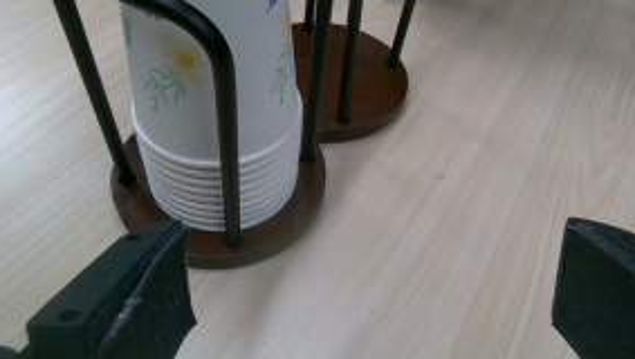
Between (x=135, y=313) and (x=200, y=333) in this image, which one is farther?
(x=200, y=333)

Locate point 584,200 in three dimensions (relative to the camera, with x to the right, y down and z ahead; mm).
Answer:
(151, 12, 271)

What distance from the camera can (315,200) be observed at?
24.3 centimetres

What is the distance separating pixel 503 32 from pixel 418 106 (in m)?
0.122

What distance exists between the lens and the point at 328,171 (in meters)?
0.270

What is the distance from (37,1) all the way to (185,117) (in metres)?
0.253

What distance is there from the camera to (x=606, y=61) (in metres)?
0.366

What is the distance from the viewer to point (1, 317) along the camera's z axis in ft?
0.660

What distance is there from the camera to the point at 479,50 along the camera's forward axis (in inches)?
14.23

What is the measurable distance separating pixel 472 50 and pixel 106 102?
262 mm

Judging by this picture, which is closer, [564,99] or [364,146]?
[364,146]

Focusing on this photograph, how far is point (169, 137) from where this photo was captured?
0.187 metres

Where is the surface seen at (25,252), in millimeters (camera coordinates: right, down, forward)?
(-133, 34, 222)

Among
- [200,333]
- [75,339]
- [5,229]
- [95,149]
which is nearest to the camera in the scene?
[75,339]

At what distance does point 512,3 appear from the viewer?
1.349 feet

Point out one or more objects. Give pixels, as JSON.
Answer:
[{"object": "dark wire cup holder", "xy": [366, 81]}]

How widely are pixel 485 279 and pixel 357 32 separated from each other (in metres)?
0.134

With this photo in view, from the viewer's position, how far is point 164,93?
17.4 centimetres
